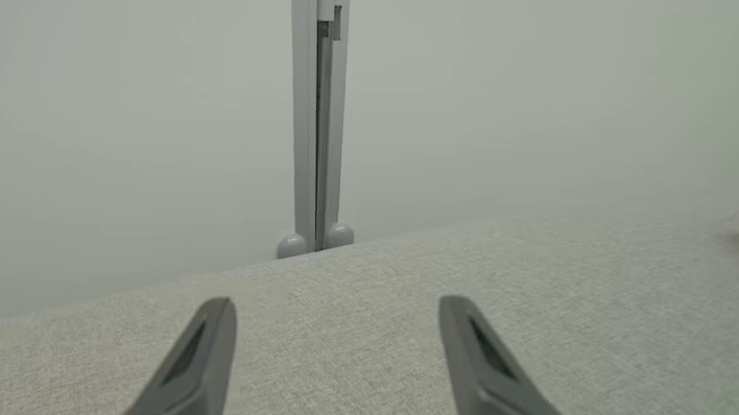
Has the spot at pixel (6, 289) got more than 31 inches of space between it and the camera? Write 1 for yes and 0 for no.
0
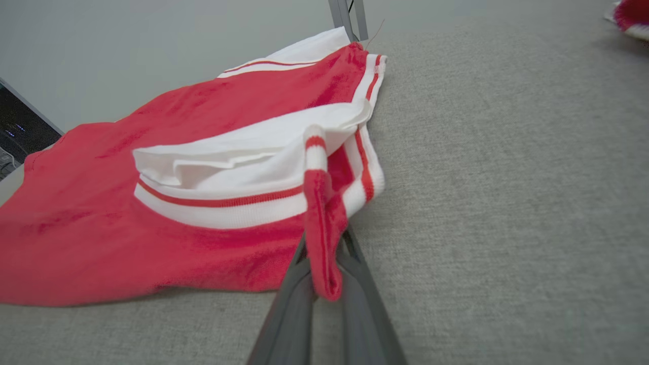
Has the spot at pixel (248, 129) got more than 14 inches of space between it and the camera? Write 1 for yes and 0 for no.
0
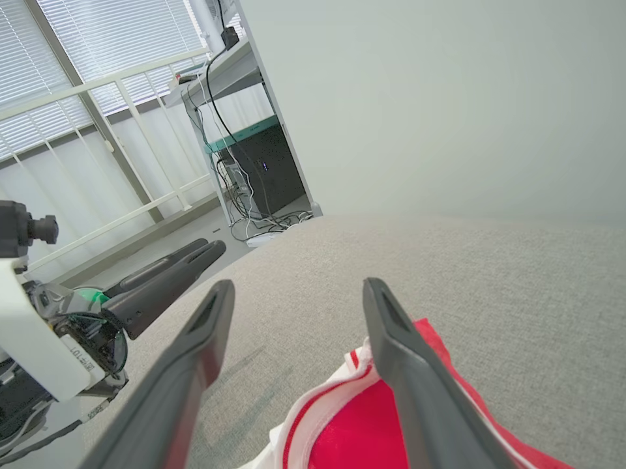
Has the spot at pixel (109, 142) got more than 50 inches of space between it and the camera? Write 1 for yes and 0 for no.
1
